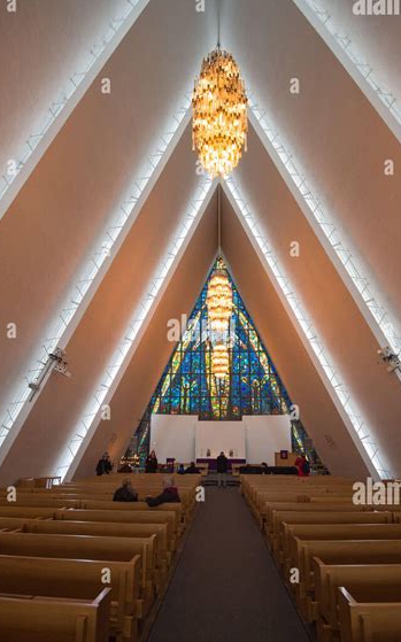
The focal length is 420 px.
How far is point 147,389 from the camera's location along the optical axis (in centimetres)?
1815

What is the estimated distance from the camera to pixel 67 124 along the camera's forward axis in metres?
7.01

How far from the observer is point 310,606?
308cm

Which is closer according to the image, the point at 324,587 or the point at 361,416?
the point at 324,587

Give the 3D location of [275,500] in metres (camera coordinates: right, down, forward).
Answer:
(1.35, 3.24, 7.26)

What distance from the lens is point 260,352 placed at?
78.6 feet

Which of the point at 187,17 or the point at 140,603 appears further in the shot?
the point at 187,17

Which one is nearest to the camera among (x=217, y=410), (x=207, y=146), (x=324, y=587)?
(x=324, y=587)

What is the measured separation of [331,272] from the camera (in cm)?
945

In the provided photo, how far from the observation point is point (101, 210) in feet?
30.0

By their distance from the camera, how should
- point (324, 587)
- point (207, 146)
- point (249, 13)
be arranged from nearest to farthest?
point (324, 587) → point (207, 146) → point (249, 13)

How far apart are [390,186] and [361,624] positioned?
6.44 m

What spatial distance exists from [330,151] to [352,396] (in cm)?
608

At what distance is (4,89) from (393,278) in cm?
682

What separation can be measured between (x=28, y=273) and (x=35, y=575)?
5643mm

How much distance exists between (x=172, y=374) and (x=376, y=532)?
20.0 m

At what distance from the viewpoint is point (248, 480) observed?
11718 mm

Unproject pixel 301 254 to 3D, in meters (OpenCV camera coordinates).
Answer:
(2.52, -1.62, 10.63)

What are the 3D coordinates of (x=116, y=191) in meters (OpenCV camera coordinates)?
(-1.83, -2.80, 9.47)

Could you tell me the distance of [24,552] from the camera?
11.0 ft

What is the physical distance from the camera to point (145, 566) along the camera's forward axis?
326 centimetres

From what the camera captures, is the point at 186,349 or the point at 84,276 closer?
the point at 84,276

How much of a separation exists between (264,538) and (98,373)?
6.66 metres
